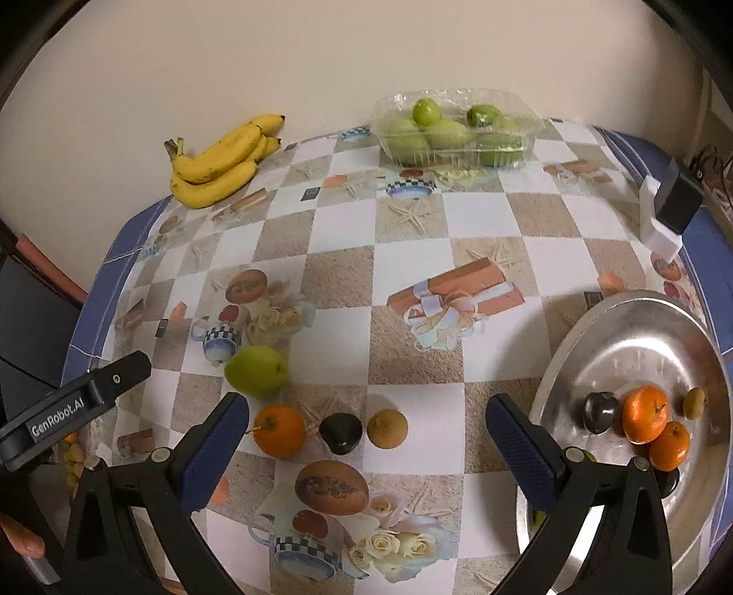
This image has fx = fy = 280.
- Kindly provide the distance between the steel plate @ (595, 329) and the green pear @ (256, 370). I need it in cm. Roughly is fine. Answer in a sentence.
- Taking depth into account, the steel plate @ (595, 329) and the green pear @ (256, 370) are 23 cm apart.
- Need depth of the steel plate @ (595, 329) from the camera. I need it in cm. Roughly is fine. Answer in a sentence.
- By my estimate, the steel plate @ (595, 329) is 14 cm from the camera.
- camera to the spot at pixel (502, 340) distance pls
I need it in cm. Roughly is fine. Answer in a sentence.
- The camera is separated from the spot at pixel (502, 340) by 18 cm.
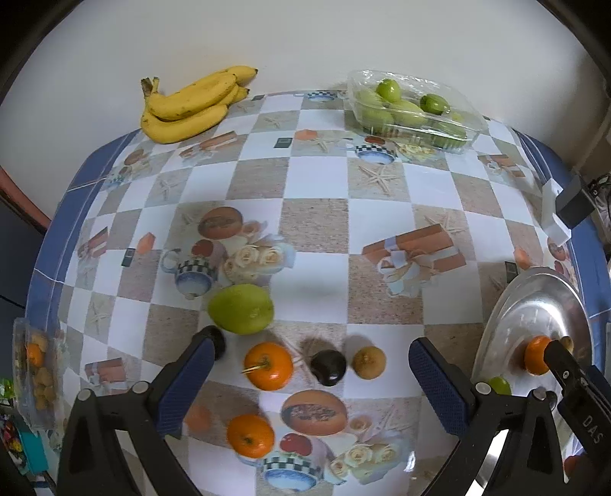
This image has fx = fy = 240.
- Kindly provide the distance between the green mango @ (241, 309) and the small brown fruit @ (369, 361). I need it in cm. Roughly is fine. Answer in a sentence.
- Taking depth into account, the green mango @ (241, 309) and the small brown fruit @ (369, 361) are 10 cm apart.
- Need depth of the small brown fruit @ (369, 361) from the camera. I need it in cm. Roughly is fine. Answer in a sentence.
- By my estimate, the small brown fruit @ (369, 361) is 15 cm from the camera.
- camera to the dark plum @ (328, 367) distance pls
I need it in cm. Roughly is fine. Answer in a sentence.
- The camera is separated from the dark plum @ (328, 367) by 15 cm.
